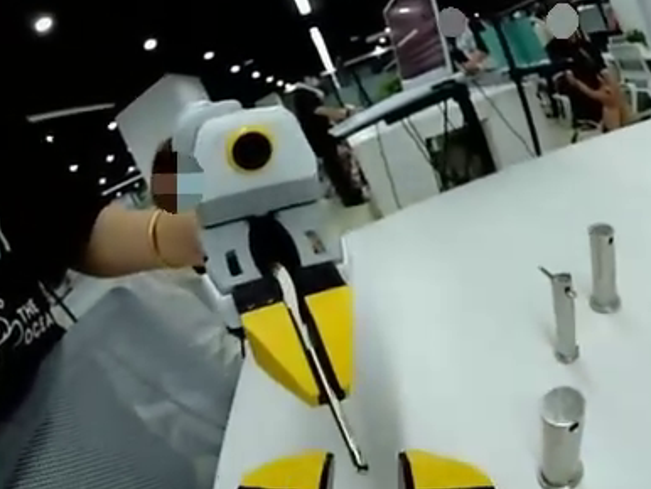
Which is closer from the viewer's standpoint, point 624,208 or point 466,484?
point 466,484

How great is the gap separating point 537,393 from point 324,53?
17.713 feet

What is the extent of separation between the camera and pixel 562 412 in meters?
0.103

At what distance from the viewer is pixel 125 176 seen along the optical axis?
14.129 ft

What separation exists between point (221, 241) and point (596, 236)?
0.782ft

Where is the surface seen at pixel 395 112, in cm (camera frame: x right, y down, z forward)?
(11.7, -23.2, 58.2)

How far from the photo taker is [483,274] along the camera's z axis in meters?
0.325

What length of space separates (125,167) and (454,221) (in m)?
4.885

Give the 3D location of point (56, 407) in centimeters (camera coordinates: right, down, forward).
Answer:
(-21.6, 11.7, 20.0)

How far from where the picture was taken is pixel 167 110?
3784mm

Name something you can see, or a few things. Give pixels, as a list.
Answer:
- cotter pin (319, 370)

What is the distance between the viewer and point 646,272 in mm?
207

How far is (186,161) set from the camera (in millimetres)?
208

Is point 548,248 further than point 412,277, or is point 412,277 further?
point 412,277

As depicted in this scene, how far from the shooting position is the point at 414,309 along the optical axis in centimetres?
32.8

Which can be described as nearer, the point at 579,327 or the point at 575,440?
the point at 575,440

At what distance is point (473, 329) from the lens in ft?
0.861

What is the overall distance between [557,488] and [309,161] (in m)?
0.227
